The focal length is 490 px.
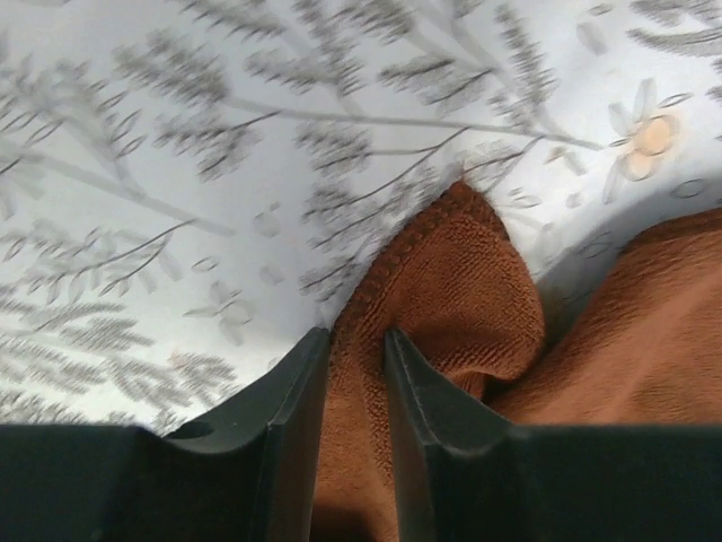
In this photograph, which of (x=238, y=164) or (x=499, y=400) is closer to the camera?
(x=238, y=164)

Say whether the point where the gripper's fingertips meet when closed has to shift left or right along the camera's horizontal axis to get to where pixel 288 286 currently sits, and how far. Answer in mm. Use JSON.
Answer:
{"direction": "left", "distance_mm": 19}

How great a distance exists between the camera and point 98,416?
0.518 ft

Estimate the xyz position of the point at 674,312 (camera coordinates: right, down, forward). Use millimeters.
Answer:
(97, 13, 149)

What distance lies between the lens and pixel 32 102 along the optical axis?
112mm

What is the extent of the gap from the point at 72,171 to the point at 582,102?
0.130 meters

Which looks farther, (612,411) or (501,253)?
(612,411)

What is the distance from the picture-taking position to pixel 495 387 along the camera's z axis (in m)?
0.159

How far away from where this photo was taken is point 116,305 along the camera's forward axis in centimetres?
13.9

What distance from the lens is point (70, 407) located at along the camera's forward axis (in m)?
0.155

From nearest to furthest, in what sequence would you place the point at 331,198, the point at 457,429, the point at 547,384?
the point at 457,429
the point at 331,198
the point at 547,384

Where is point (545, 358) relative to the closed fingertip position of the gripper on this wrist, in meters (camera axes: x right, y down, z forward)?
(0.061, 0.007, 0.005)

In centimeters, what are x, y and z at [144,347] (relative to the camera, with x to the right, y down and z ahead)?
(-6.6, 2.3, 14.7)

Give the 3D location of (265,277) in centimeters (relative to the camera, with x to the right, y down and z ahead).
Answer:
(-2.7, 0.2, 13.9)

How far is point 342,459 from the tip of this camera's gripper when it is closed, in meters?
0.046

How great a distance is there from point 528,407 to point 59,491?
147 millimetres

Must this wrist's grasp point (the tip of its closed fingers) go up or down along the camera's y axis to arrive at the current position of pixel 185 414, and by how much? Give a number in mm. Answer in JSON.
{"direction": "down", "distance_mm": 27}

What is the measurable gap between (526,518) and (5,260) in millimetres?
146

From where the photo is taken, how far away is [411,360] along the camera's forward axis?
113 millimetres

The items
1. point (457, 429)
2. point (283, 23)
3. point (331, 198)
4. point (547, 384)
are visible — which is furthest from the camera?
point (547, 384)

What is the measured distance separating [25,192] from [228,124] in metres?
0.055

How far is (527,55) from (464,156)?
0.091 feet

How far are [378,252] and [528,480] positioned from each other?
0.356ft

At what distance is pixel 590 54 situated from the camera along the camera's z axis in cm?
11.9

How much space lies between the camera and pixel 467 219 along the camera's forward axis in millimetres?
133

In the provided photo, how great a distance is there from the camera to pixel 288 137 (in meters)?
0.121

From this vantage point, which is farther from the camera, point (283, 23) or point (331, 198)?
point (331, 198)
